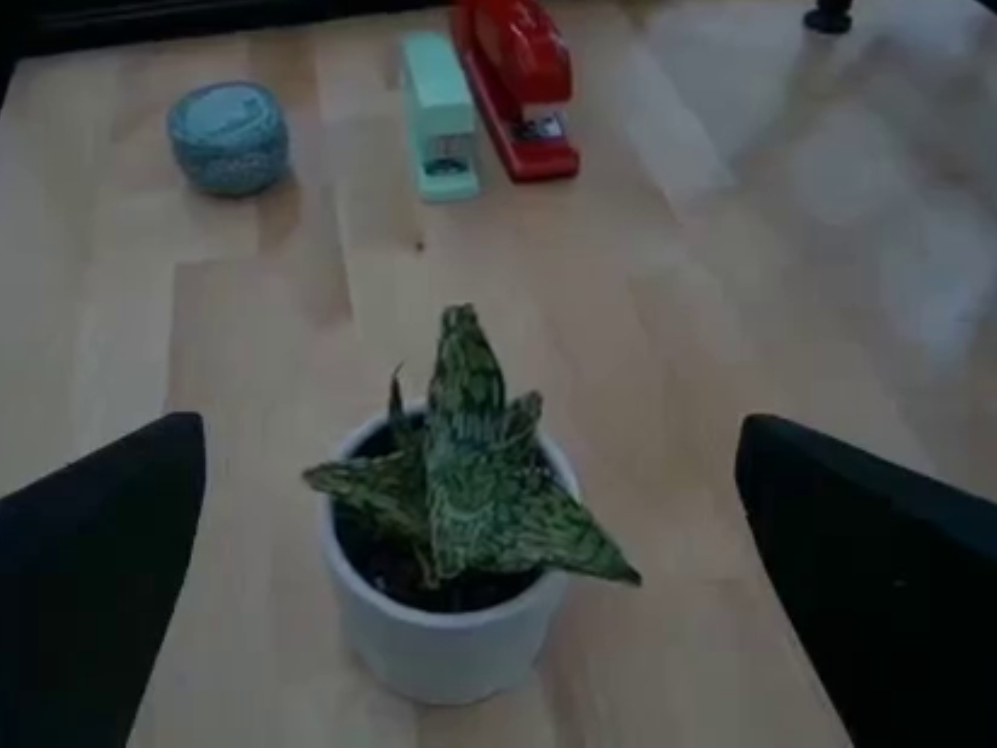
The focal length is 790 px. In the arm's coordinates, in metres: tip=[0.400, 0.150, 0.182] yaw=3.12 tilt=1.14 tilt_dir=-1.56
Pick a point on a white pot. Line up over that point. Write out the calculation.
White pot: at (448, 659)
Spot straight below the gripper: below the picture
Error right in the picture ≈ -0.005 m
Error up in the picture ≈ 0.022 m
Picture right, in the arm's axes = (cos(yaw), sin(yaw)) = (cos(3.12), sin(3.12)) = (-1.000, 0.022)
Picture up, in the arm's axes = (-sin(yaw), cos(yaw)) = (-0.022, -1.000)
Move = error right × picture right + error up × picture up = -0.005 × (-1.000, 0.022) + 0.022 × (-0.022, -1.000) = (0.005, -0.022) m
New position = tip + move = (0.400, 0.150) + (0.005, -0.022) = (0.405, 0.128) m
Length of the move = √(0.005² + (-0.022)²) = 0.023 m
Lined up before the move (within 0.02 m)? 0.023 ≥ 0.02, so no
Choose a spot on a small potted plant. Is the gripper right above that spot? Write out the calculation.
Small potted plant: at (460, 528)
Spot straight below the gripper: below the picture
Error right in the picture ≈ 0.000 m
Error up in the picture ≈ 0.038 m
Picture right, in the arm's axes = (cos(yaw), sin(yaw)) = (cos(3.12), sin(3.12)) = (-1.000, 0.022)
Picture up, in the arm's axes = (-sin(yaw), cos(yaw)) = (-0.022, -1.000)
Move = error right × picture right + error up × picture up = 0.000 × (-1.000, 0.022) + 0.038 × (-0.022, -1.000) = (-0.001, -0.038) m
New position = tip + move = (0.400, 0.150) + (-0.001, -0.038) = (0.399, 0.112) m
Length of the move = √((-0.001)² + (-0.038)²) = 0.038 m
Lined up (within 0.02 m)? 0.038 ≥ 0.02, so no
